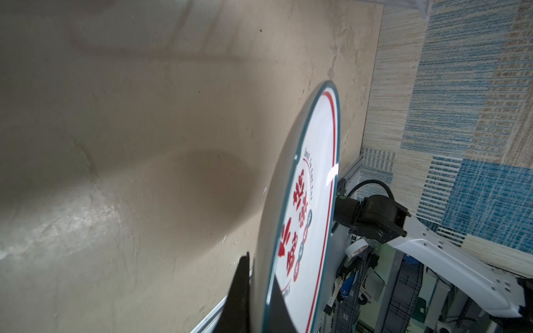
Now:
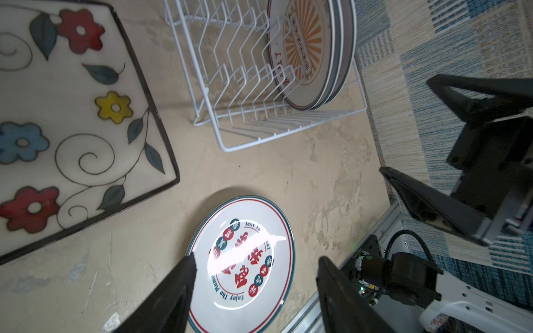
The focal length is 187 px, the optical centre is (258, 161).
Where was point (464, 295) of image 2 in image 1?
[424, 234]
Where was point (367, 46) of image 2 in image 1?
out of view
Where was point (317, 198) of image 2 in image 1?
hidden
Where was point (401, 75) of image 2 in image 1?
[426, 15]
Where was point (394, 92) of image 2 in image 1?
[410, 34]
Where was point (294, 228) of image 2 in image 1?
hidden
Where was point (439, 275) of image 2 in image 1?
[407, 217]
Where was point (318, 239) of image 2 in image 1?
hidden
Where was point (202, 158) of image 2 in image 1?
out of view
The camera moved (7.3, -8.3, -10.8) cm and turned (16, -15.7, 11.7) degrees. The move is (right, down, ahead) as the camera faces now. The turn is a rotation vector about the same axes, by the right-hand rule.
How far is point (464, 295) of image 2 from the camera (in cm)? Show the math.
Same point in image 1: (424, 234)
Lens distortion: small, but non-square pixels can throw off triangulation
Depth ~ 33.7 cm
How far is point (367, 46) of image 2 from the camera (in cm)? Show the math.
Same point in image 1: out of view, so can't triangulate
Depth ~ 61.6 cm
